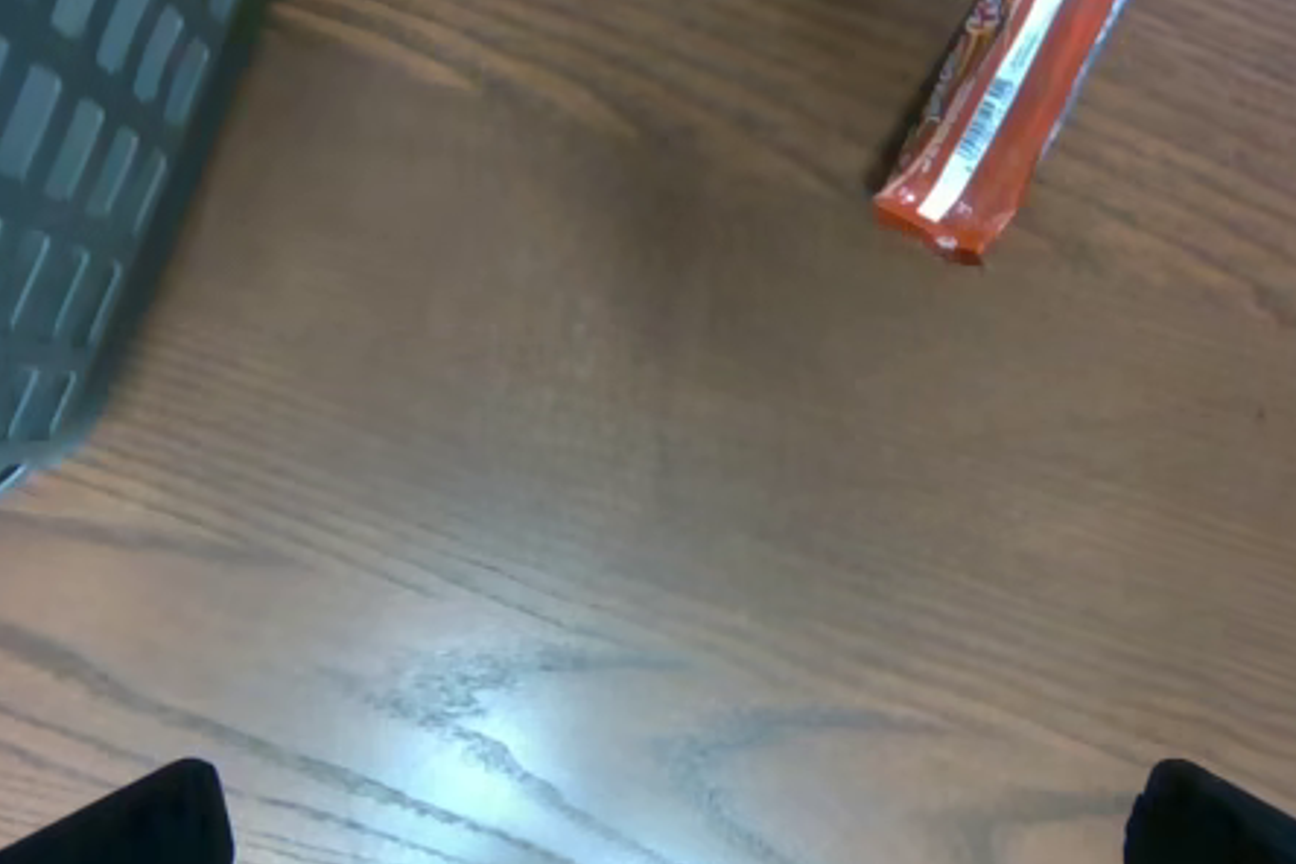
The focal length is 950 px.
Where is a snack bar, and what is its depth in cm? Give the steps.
Pixel: (1005, 97)
Edge pixels: (947, 52), (1066, 114)
Apparent size = sqrt((1066 - 947)^2 + (114 - 52)^2) = 134 px
Physical size ≈ 4.9 cm
Distance from the camera = focal length * physical size / apparent size = 950 * 4.9 / 134 = 34.7 cm
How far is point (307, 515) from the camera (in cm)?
34.4
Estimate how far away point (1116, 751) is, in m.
0.364
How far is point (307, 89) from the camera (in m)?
0.341
